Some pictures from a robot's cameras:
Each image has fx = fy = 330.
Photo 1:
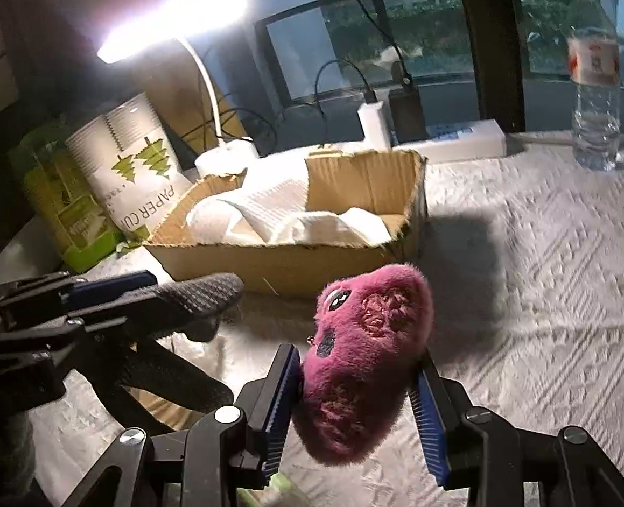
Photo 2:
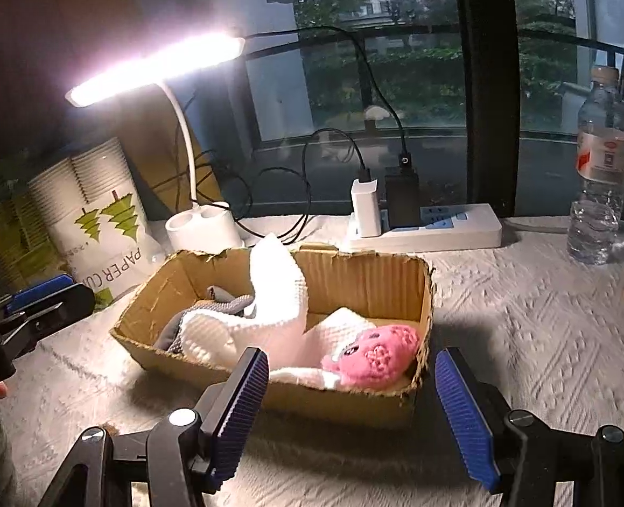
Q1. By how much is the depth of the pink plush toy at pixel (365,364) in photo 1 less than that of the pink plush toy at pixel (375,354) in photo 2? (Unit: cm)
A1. 11.6 centimeters

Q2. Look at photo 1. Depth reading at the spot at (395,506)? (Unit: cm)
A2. 13.0 centimeters

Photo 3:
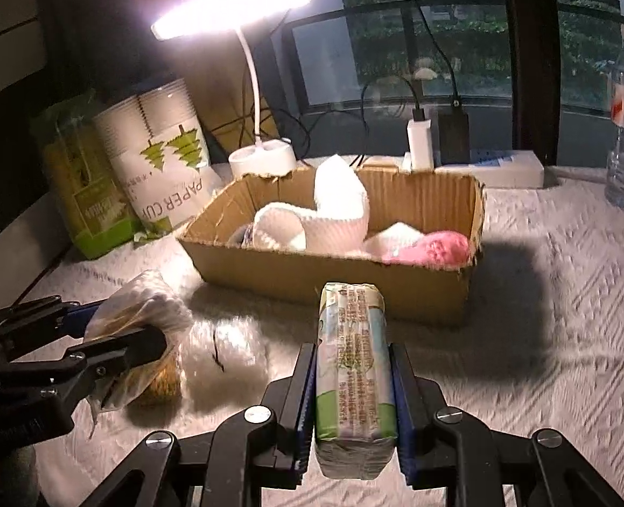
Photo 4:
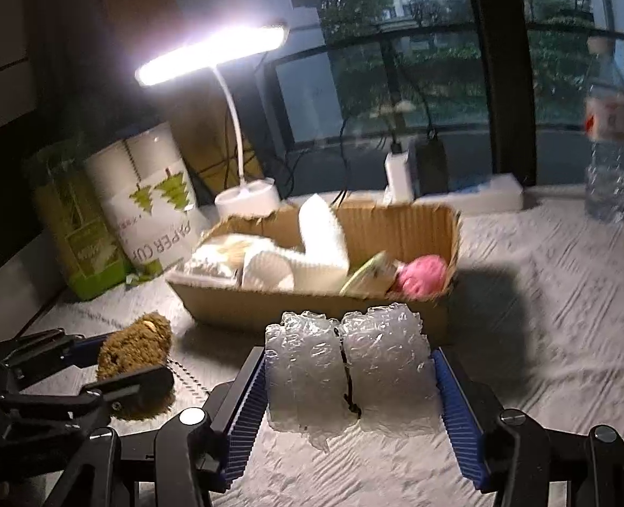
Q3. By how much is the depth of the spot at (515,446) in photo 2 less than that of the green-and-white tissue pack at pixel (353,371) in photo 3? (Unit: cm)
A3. 3.8 centimeters

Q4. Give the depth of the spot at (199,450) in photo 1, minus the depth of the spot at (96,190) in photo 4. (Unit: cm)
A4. -34.6 centimeters

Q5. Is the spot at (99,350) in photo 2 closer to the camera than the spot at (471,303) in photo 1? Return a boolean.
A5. False

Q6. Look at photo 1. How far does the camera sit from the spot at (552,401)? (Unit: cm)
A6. 13.7 centimeters

